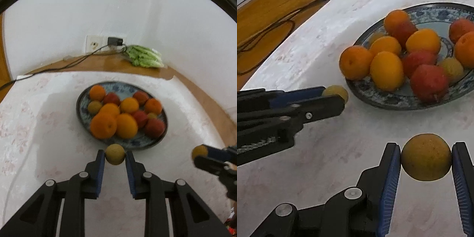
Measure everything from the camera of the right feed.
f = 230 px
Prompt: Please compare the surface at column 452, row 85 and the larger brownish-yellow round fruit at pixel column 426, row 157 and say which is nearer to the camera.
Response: larger brownish-yellow round fruit at pixel column 426, row 157

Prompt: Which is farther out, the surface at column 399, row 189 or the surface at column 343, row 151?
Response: surface at column 343, row 151

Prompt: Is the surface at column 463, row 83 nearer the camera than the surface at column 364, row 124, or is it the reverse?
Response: surface at column 463, row 83

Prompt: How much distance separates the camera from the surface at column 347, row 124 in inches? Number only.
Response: 9.3

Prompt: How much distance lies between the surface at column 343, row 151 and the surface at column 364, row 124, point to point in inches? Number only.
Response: 1.3

